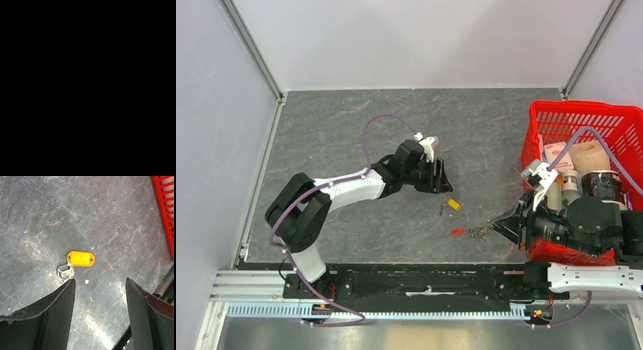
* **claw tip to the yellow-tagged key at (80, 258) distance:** 3.9 inches.
